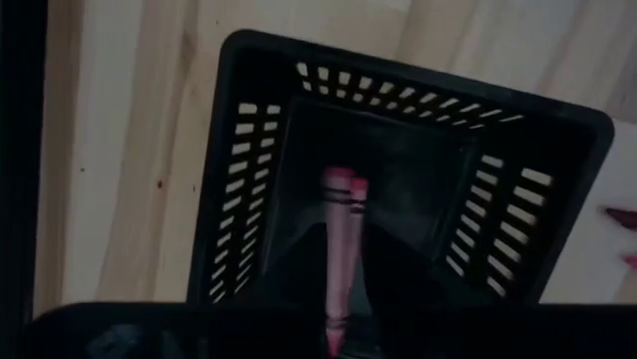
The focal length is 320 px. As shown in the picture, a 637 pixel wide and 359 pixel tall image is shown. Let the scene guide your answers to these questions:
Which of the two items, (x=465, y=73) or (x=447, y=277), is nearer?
(x=447, y=277)

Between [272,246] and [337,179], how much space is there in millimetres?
49

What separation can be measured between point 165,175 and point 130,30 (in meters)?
0.067

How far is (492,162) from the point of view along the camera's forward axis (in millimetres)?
129

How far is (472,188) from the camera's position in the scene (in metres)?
0.139

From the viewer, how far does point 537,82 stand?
0.136 metres

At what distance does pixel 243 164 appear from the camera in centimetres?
11.7

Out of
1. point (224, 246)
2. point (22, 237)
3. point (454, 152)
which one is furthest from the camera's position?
point (22, 237)

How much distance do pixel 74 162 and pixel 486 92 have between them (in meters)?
0.184

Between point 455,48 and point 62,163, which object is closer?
point 455,48

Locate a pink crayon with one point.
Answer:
(338, 253)

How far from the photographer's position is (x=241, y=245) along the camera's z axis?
137 mm

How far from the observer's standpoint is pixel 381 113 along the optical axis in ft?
0.456

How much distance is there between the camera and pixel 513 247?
0.364 ft

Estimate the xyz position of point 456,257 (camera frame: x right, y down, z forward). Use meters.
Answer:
(0.060, 0.033, 0.141)

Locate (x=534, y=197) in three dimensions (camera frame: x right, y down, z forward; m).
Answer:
(0.072, 0.005, 0.108)

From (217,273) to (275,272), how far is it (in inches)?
2.36

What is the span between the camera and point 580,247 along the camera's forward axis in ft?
0.497
